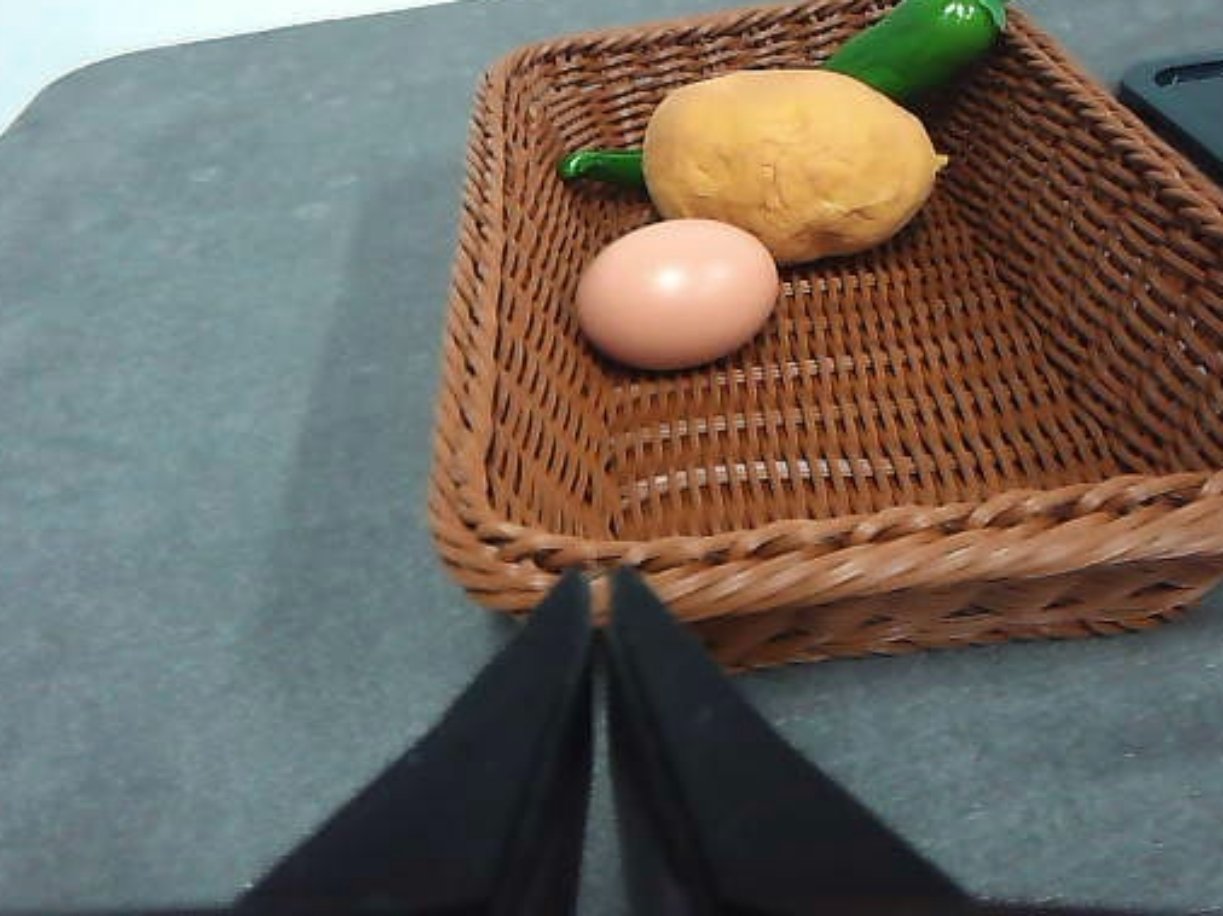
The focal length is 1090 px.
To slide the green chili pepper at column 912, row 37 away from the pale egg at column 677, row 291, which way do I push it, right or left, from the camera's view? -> Right.
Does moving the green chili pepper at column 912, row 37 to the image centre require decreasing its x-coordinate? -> Yes.
